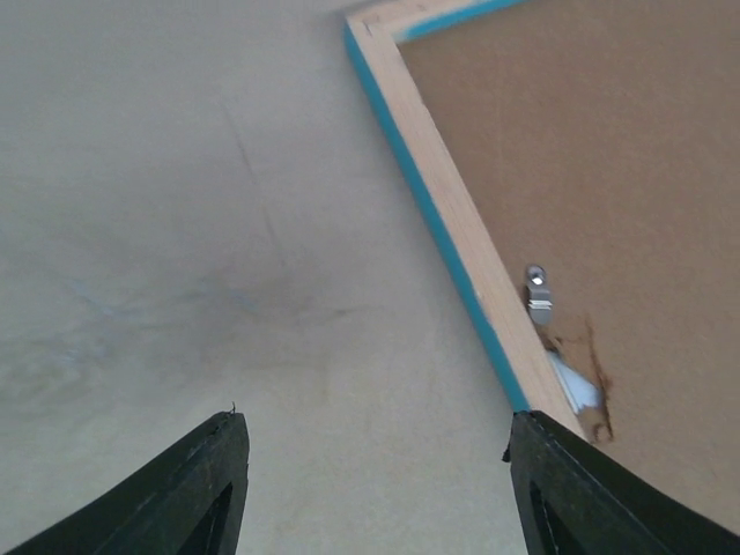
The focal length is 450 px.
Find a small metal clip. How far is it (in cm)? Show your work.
Pixel: (538, 291)
Endpoints: (537, 264), (541, 324)
Span in pixels = √((541 − 537)² + (324 − 264)²) = 60 px
Physical span ≈ 2.5 cm
Depth = focal length × physical span ÷ span in pixels = 450 × 2.5 ÷ 60 = 18.8 cm
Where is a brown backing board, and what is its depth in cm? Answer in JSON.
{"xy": [586, 115], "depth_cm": 20.2}
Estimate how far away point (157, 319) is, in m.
0.176
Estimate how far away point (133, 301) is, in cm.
17.7
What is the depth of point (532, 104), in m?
0.201
